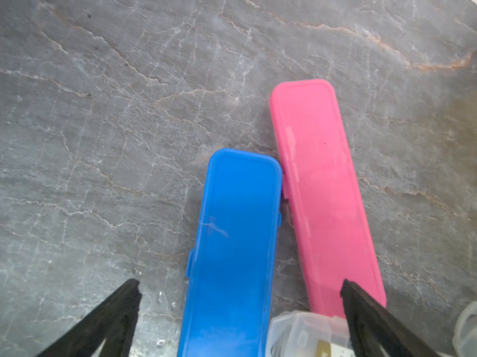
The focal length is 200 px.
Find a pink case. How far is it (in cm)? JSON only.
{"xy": [338, 256], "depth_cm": 12.7}
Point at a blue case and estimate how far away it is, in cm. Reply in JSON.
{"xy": [226, 241], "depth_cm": 10.8}
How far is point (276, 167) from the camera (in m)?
0.12
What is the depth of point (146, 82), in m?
0.15
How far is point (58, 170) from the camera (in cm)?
12.9
